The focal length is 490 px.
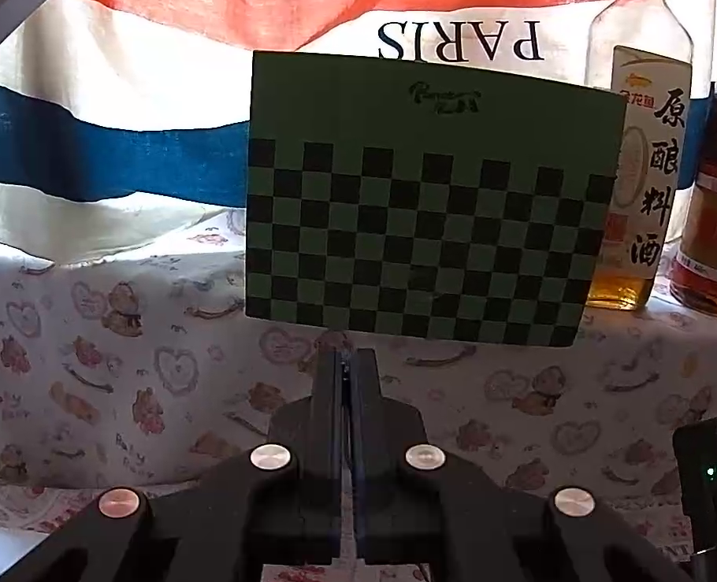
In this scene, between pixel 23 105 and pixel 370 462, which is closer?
pixel 370 462

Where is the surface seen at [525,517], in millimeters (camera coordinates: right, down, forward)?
(28, 39, 72)

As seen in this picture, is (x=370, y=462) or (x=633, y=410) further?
(x=633, y=410)

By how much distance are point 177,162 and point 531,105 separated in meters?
0.209

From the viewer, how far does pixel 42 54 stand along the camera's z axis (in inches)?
8.99

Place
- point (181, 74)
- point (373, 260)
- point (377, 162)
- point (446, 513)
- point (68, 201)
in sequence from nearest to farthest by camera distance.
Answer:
point (446, 513) < point (377, 162) < point (373, 260) < point (181, 74) < point (68, 201)

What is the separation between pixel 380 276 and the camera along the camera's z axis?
230mm

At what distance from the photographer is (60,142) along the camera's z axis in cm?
25.4

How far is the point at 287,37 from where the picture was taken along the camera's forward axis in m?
0.258

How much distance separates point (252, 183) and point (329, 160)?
3.8cm

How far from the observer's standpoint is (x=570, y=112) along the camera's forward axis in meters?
0.190

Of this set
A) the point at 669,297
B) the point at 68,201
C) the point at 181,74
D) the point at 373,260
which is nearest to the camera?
the point at 373,260

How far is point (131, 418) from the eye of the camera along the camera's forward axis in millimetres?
304

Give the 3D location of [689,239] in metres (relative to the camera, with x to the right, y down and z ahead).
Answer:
(0.241, -0.030, 0.292)

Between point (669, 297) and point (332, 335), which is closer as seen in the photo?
point (332, 335)

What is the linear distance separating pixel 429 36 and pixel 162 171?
21.0 centimetres

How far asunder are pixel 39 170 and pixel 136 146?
0.231 ft

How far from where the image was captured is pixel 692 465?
153 millimetres

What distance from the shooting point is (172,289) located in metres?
0.272

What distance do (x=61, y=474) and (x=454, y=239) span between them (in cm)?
37.3

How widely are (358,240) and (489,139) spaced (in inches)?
2.98

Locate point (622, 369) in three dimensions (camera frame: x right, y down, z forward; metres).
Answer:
(0.166, 0.053, 0.270)

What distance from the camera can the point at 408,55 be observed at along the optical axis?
314mm
